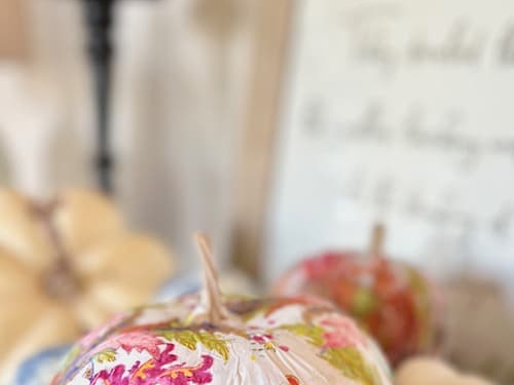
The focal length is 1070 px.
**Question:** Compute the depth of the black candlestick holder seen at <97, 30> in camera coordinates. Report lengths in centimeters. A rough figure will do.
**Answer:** 71 cm

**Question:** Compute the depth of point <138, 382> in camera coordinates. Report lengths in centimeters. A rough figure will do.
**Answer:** 38 cm

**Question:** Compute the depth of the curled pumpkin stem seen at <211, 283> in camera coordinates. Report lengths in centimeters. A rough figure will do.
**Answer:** 41 cm

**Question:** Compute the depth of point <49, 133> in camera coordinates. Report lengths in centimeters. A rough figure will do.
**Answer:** 85 cm

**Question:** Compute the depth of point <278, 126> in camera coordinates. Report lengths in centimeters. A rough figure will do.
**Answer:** 71 cm

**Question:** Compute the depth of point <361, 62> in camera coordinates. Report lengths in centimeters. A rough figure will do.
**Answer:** 67 cm

